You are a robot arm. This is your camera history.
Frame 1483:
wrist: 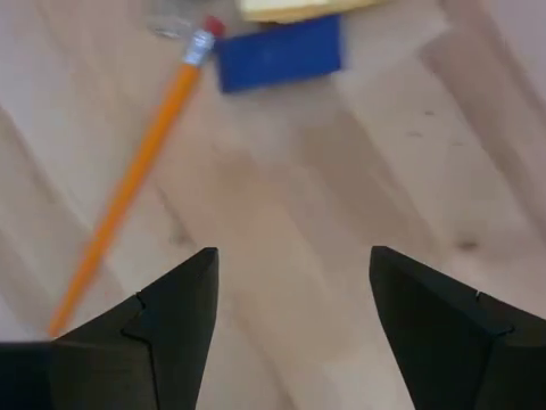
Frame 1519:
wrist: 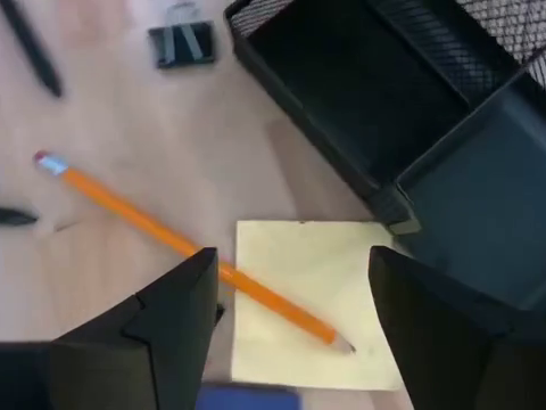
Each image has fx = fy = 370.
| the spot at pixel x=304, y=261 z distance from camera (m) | 0.182 |
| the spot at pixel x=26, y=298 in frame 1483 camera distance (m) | 0.193 |
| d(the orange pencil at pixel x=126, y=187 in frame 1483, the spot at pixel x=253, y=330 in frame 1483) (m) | 0.087 |
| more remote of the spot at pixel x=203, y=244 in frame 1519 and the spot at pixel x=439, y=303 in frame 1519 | spot at pixel x=203, y=244 in frame 1519 |
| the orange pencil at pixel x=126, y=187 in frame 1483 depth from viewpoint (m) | 0.169 |
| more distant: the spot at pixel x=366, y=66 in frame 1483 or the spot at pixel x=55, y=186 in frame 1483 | spot at pixel x=55, y=186 in frame 1483 |
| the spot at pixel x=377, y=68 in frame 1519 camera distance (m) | 0.193 |
